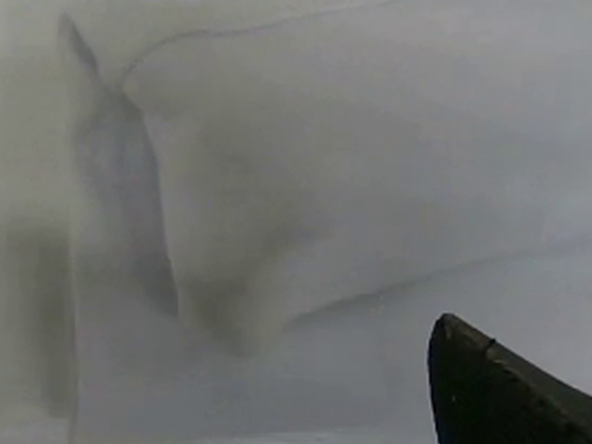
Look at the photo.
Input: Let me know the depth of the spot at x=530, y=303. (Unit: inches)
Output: 9.3 inches
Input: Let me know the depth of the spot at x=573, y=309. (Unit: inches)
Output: 9.5 inches
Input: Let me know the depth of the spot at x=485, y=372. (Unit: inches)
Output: 4.7 inches
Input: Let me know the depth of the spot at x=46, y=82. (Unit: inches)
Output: 7.4 inches
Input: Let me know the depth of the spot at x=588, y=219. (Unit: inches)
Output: 9.3 inches
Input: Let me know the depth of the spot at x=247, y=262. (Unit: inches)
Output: 8.2 inches
